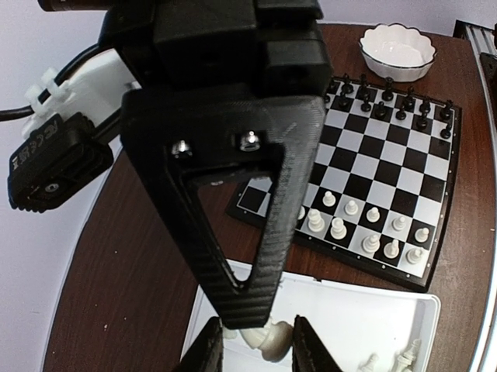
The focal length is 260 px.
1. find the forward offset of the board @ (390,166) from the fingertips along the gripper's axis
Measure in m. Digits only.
0.235
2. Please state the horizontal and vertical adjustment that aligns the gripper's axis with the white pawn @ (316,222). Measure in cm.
right 6.9 / down 7.0
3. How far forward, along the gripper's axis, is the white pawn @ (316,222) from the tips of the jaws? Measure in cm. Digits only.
20.1
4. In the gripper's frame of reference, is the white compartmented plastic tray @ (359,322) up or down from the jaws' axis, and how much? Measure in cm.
down 15.4
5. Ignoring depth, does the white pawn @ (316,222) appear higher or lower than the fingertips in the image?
higher
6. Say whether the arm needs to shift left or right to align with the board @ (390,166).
right
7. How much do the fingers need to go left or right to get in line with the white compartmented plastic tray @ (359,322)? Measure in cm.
right 11.7
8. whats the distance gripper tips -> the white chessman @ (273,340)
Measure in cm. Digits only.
1.0
